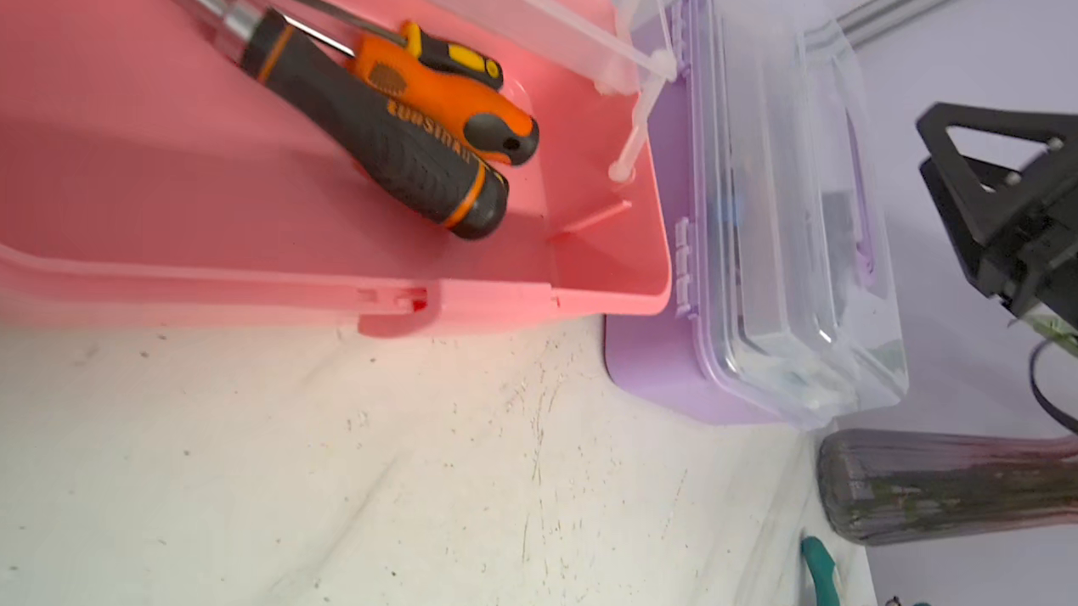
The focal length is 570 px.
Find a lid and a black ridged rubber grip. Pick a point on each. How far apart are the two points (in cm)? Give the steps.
Lid: at (798, 327), depth ≈ 28.3 cm
Black ridged rubber grip: at (413, 157), depth ≈ 23.9 cm
Gap in the image plane ≈ 19.5 cm
Depth gap = 28.3 - 23.9 = 4.4 cm
Straight-line distance = √(gap in the image plane² + depth gap²) = √(19.5² + 4.4²) = 20.0 cm
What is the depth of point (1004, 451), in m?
0.48
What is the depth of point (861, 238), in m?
0.34
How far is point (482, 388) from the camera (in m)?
0.28
